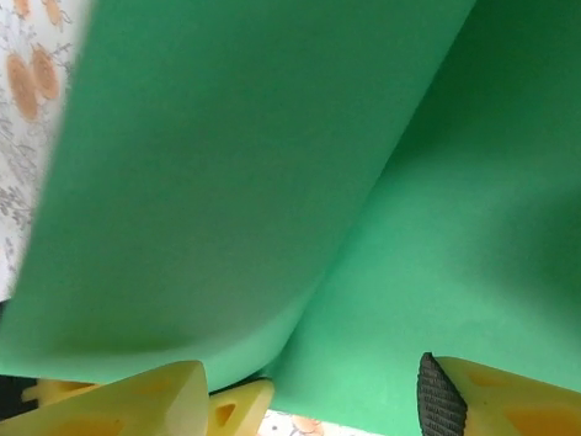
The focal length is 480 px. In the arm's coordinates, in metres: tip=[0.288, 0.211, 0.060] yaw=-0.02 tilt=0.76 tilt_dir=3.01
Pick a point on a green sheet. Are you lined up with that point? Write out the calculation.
Green sheet: at (523, 239)
Going straight down, the gripper lands at: (440, 282)
Gap right in the image ≈ 0.019 m
Gap up in the image ≈ 0.018 m
Image right, in the arm's axes = (cos(yaw), sin(yaw)) = (cos(-0.02), sin(-0.02)) = (1.000, -0.020)
Image up, in the arm's axes = (-sin(yaw), cos(yaw)) = (0.020, 1.000)
Move = gap right × image right + gap up × image up = 0.019 × (1.000, -0.020) + 0.018 × (0.020, 1.000) = (0.019, 0.018) m
Target = tip + move = (0.288, 0.211) + (0.019, 0.018) = (0.307, 0.229) m
Length of the move = √(0.019² + 0.018²) = 0.026 m
Lined up (within 0.02 m)? 0.026 ≥ 0.02, so no
